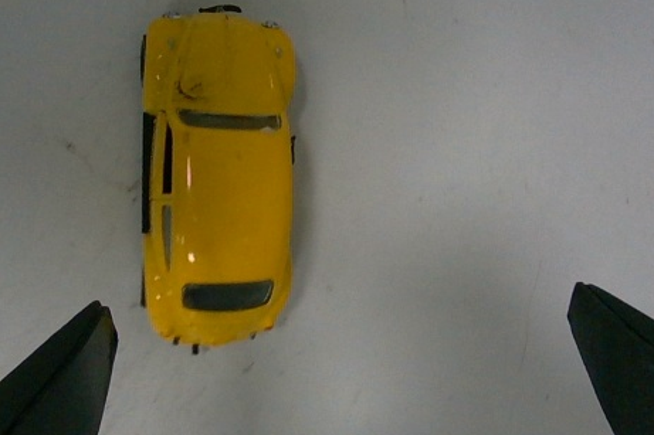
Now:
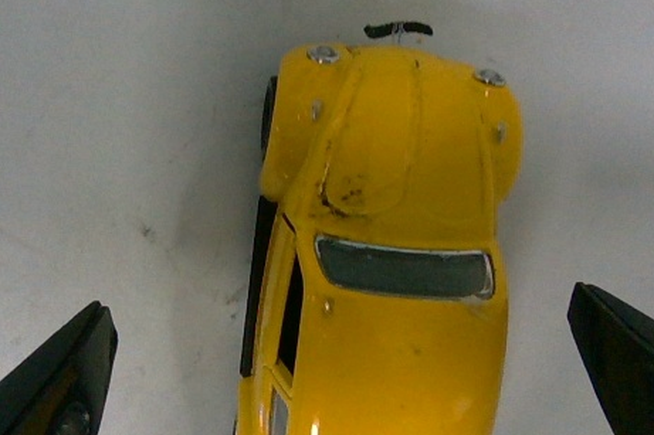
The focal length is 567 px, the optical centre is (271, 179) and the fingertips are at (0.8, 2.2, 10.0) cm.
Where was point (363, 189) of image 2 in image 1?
[202, 82]
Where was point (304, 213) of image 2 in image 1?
[169, 100]
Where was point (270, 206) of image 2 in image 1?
[150, 117]
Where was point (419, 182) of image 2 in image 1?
[234, 77]
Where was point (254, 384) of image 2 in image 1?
[151, 225]
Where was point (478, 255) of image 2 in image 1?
[273, 116]
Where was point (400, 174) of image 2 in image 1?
[223, 73]
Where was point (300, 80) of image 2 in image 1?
[159, 30]
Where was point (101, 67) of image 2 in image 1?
[31, 40]
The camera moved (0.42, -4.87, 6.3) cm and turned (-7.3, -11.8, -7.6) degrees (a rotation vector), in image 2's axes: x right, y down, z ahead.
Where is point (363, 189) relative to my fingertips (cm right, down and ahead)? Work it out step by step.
Same point in image 1: (202, 82)
Lens distortion: small
With the camera's turn undone = (202, 82) rotated by (7.3, 11.8, 7.6) degrees = (337, 5)
Shift in y = 5 - 189 = -184 px
Pixels from centre = 5 - 179 = -174 px
Depth = (focal length · move down - pixels from centre · move ahead) / shift = (567 · (-4.87) - (-174) · 6.3) / (-184) = (-2761.29 - (-1096.2)) / (-184) = -1665.09 / (-184) = 9.0 cm
Right of the camera = (x - centre x) · depth / focal length = (363 - 271) · 9.0 / 567 = 1.5 cm
Down from the camera = (y - centre y) · depth / focal length = (189 - 179) · 9.0 / 567 = 0.2 cm
From the fingertips = (right, down, depth) - fingertips = (1.5, 0.2, 9.0) - (0.8, 2.2, 10.0) = (0.7, -2.0, -1.0) cm
Between the fingers? no
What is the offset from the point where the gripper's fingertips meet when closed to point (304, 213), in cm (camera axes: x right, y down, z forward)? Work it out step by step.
Same point in image 1: (169, 100)
Lens distortion: small
With the camera's turn undone = (169, 100) rotated by (7.3, 11.8, 7.6) degrees = (302, 21)
Shift in y = 21 - 213 = -192 px
Pixels from centre = 21 - 179 = -158 px
Depth = (focal length · move down - pixels from centre · move ahead) / shift = (567 · (-4.87) - (-158) · 6.3) / (-192) = (-2761.29 - (-995.4)) / (-192) = -1765.89 / (-192) = 9.2 cm
Right of the camera = (x - centre x) · depth / focal length = (304 - 271) · 9.2 / 567 = 0.5 cm
Down from the camera = (y - centre y) · depth / focal length = (213 - 179) · 9.2 / 567 = 0.6 cm
From the fingertips = (right, down, depth) - fingertips = (0.5, 0.6, 9.2) - (0.8, 2.2, 10.0) = (-0.3, -1.6, -0.8) cm
Between the fingers? no
